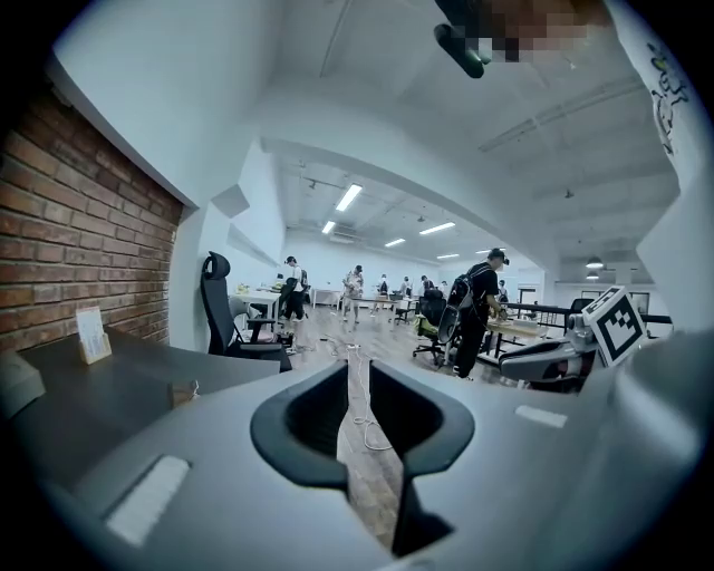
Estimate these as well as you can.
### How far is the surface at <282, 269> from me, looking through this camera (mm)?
4510 mm.

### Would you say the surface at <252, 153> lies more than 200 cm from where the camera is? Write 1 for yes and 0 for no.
0

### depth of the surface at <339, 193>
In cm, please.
341.9 cm.

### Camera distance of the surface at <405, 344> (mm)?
3029 mm.

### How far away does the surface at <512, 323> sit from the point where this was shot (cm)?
161.0 cm.

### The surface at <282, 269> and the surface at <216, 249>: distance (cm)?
366.9 cm.

